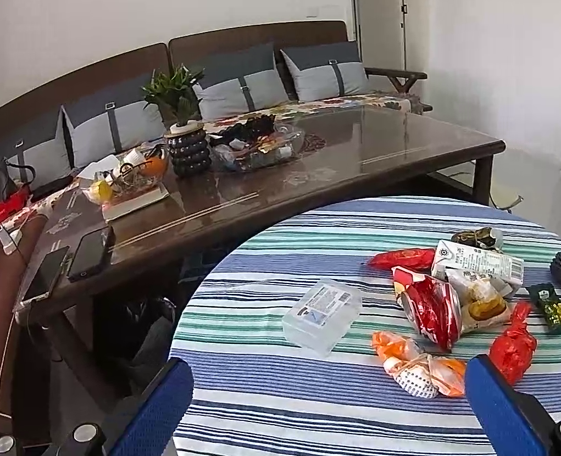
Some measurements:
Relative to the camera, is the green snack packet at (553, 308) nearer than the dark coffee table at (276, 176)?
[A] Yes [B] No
[A]
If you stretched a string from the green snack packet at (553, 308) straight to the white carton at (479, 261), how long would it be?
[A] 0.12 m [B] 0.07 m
[A]
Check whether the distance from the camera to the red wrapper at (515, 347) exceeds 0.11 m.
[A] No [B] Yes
[B]
